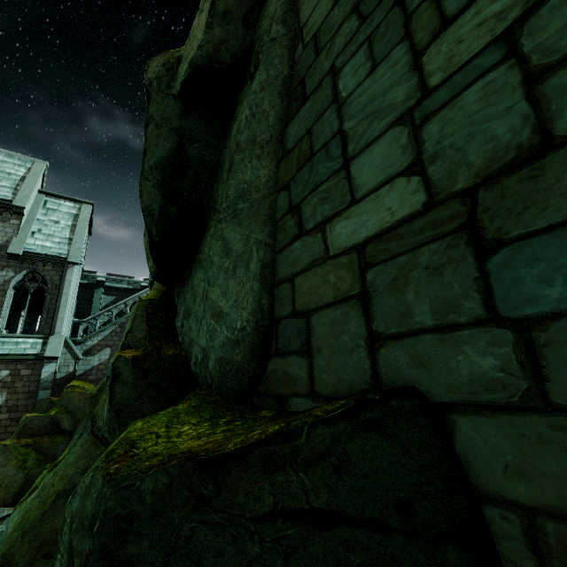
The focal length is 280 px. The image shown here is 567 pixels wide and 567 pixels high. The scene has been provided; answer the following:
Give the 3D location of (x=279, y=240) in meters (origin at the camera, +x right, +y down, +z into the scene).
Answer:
(-0.05, -0.56, 3.69)

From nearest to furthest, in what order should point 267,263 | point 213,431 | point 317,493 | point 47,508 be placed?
1. point 317,493
2. point 213,431
3. point 267,263
4. point 47,508

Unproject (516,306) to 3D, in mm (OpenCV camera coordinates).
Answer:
(1248, 126, 1521)

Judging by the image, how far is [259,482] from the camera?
1.85m

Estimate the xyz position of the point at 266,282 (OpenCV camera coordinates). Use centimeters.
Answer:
(-23, -2, 370)

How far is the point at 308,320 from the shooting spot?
296 centimetres

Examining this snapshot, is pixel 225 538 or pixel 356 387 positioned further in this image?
pixel 356 387

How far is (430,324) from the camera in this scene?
1895mm

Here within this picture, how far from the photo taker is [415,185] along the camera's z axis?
213 cm

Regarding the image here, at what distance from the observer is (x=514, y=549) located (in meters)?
1.39

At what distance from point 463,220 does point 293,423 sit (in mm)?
1774

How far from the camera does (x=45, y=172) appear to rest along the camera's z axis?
22.7 m

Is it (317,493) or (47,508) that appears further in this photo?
(47,508)

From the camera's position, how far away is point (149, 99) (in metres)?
5.81

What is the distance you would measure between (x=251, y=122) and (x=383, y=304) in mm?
3686

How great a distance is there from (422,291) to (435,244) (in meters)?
0.34

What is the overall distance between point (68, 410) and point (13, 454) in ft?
11.2

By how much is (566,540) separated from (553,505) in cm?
13

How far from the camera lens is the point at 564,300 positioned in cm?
137

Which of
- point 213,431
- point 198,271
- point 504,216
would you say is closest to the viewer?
point 504,216

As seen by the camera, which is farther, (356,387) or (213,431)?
(213,431)

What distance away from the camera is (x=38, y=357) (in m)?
17.1

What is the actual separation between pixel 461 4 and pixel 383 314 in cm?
230
